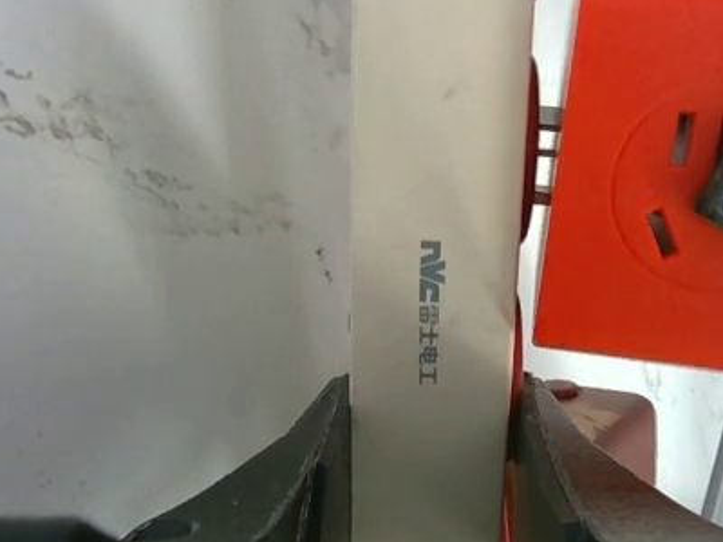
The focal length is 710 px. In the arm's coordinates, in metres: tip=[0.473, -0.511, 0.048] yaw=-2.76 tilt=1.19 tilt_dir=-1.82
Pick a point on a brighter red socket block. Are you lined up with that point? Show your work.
Brighter red socket block: at (689, 64)
Going straight down, the gripper lands at: (319, 378)
Offset right in the picture ≈ -0.018 m (measured in the arm's xy plane; from this camera angle, the point appears right of the landing spot)
Offset up in the picture ≈ 0.054 m
Picture right, in the arm's axes = (cos(yaw), sin(yaw)) = (cos(-2.76), sin(-2.76)) = (-0.928, -0.372)
Picture up, in the arm's axes = (-sin(yaw), cos(yaw)) = (0.372, -0.928)
Move = offset right · picture right + offset up · picture up = -0.018 · (-0.928, -0.372) + 0.054 · (0.372, -0.928) = (0.037, -0.043) m
New position = tip + move = (0.473, -0.511) + (0.037, -0.043) = (0.510, -0.554) m
Distance to move = √(0.037² + (-0.043)²) = 0.057 m
Lined up (within 0.02 m)? 0.057 ≥ 0.02, so no
